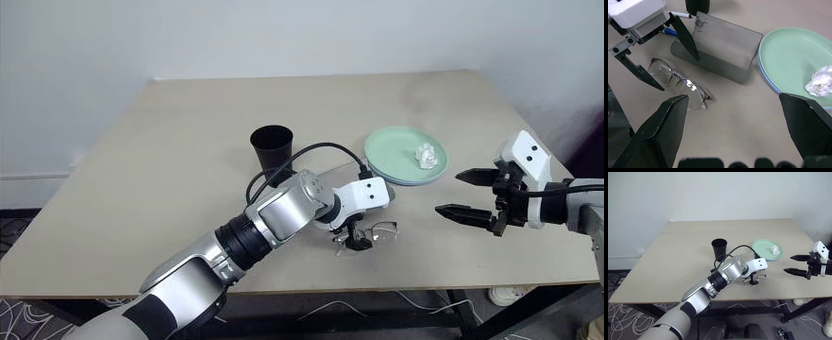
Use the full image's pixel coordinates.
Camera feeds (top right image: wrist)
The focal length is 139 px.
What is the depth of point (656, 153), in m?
0.060
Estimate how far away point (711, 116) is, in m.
0.214
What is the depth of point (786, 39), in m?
0.287
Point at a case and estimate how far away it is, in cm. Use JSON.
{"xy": [724, 51], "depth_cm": 25.3}
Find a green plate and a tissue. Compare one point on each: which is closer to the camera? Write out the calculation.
Green plate: pixel (790, 59), depth ≈ 27.4 cm
Tissue: pixel (820, 84), depth ≈ 21.5 cm
Comparison: 21.5 < 27.4
Answer: tissue
